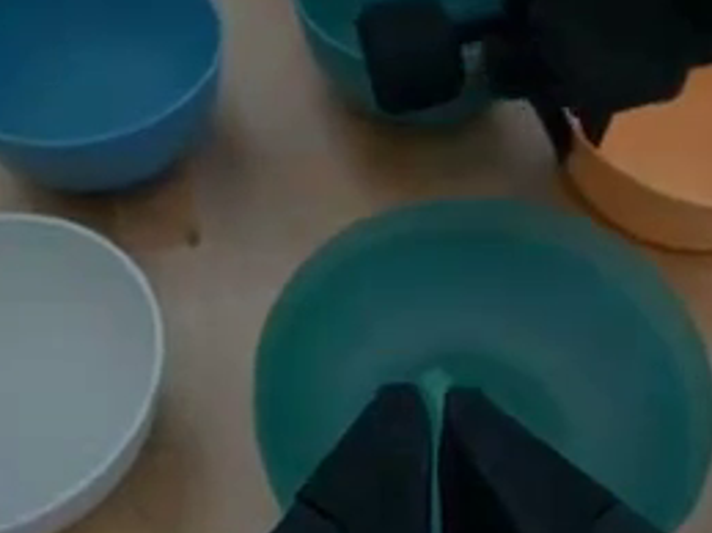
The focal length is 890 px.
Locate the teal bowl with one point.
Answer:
(490,372)

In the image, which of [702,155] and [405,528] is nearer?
[405,528]

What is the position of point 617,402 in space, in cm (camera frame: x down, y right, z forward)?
(5.8, 11.0, 37.8)

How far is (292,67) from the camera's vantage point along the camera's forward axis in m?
0.56

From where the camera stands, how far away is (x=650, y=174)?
513 mm

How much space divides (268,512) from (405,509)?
33.5cm

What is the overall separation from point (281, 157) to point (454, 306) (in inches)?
6.47

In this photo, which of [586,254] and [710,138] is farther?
[710,138]

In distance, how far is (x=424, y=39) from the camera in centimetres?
38.5

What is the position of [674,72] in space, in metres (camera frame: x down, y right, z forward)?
(-0.071, 0.118, 0.331)

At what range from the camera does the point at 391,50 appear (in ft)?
1.26

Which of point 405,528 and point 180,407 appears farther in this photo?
point 180,407

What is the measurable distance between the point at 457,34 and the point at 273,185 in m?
0.15

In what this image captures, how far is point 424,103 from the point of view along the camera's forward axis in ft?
1.28

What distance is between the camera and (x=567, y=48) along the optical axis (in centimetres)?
34.1

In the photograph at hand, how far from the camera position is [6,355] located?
408 millimetres

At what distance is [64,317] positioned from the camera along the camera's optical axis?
40.7cm

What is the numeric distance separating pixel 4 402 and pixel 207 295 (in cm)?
11.2
